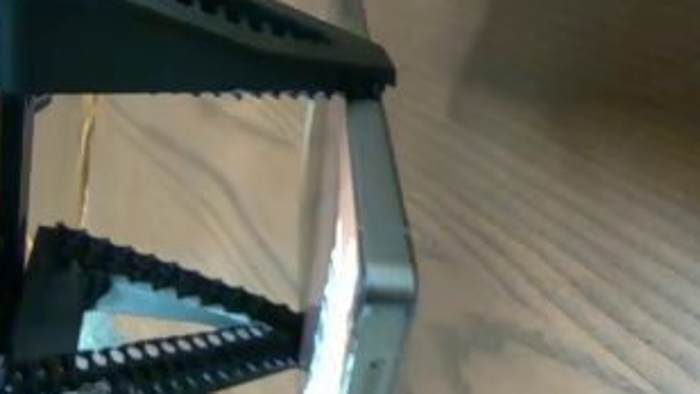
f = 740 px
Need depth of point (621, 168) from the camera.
21.9 centimetres
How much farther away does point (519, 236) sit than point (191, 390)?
7.2 centimetres
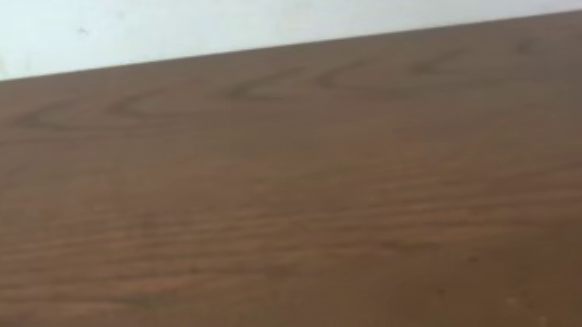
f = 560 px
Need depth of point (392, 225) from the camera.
38.8 centimetres
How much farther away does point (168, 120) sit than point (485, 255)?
12.7 centimetres
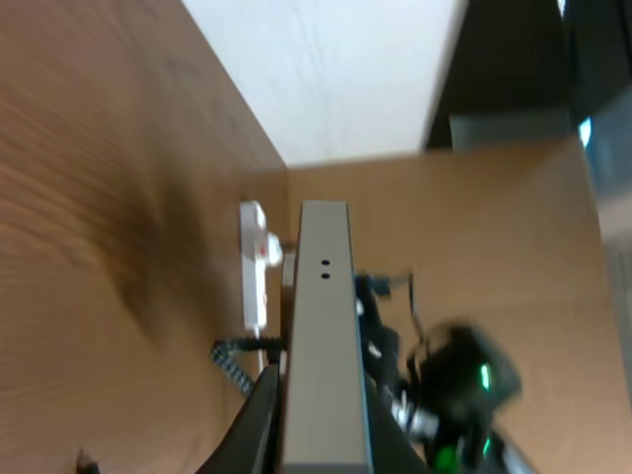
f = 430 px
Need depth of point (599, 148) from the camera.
296.9 centimetres
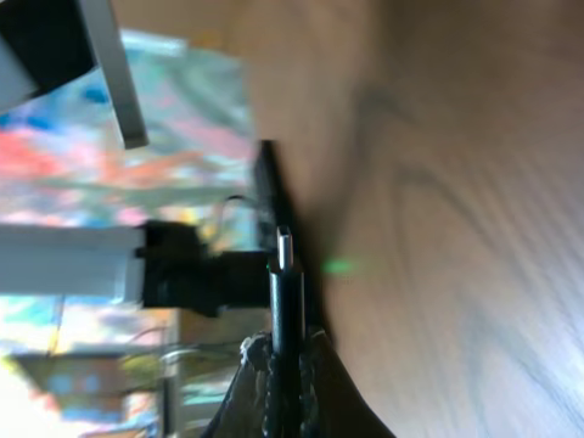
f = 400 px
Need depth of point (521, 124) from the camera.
19.6 centimetres
